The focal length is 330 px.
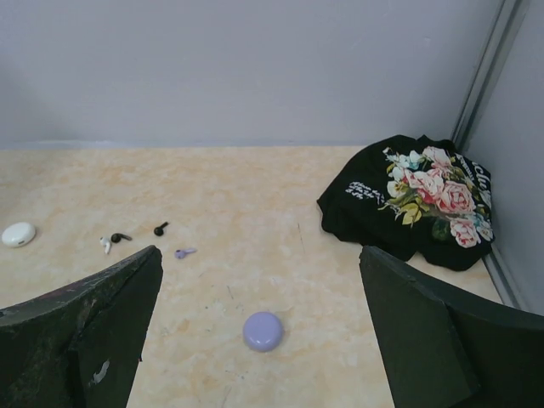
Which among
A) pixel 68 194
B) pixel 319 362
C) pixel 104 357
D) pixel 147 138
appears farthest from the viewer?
pixel 147 138

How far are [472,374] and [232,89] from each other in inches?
26.37

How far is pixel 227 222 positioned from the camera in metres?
0.58

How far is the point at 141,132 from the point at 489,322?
31.43 inches

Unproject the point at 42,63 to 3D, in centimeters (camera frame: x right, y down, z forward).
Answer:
(-46.4, -29.0, 66.5)

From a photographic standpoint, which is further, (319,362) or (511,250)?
(511,250)

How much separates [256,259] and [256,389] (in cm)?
18.8

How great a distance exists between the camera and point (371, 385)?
38.0cm

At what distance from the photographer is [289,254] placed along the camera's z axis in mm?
522

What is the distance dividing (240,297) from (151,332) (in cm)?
12.6

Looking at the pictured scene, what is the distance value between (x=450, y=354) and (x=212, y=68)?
0.66 metres

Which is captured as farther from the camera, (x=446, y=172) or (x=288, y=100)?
(x=288, y=100)

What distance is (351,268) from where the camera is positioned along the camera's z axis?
19.58 inches

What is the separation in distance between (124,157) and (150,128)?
0.09 m

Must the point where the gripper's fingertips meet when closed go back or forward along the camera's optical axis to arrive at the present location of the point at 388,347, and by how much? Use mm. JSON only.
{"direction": "back", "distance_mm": 33}

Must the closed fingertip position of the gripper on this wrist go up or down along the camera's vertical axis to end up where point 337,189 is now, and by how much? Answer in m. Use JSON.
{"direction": "up", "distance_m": 0.048}

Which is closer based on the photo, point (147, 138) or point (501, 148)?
point (501, 148)

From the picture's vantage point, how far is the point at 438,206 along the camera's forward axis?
0.51m

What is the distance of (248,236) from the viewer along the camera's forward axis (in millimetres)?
554

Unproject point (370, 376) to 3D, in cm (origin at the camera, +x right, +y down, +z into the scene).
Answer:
(11.5, 19.9, 38.7)

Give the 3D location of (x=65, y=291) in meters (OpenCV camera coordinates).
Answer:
(-0.057, 0.024, 0.091)

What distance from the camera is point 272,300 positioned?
0.47m

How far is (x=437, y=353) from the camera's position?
0.274ft

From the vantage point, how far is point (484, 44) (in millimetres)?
566

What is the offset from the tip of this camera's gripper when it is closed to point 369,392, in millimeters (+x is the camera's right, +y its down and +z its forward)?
(114, 191, 226)

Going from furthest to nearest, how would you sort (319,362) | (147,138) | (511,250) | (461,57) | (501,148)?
1. (147,138)
2. (461,57)
3. (501,148)
4. (511,250)
5. (319,362)

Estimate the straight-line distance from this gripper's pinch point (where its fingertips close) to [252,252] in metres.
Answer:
0.39
